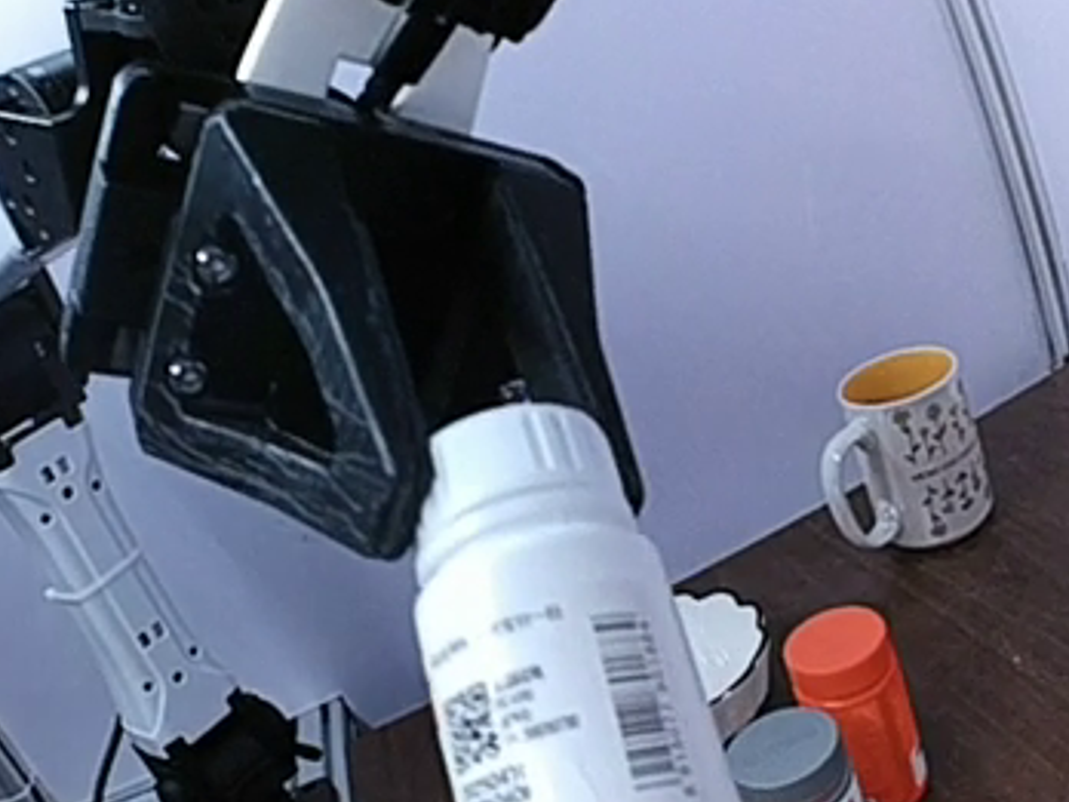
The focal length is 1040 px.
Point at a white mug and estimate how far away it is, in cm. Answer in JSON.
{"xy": [910, 425], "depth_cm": 64.9}
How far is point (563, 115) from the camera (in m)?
0.767
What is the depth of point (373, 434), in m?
0.134
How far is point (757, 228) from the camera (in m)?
0.819
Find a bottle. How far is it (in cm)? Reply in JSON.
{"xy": [582, 748], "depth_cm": 10.5}
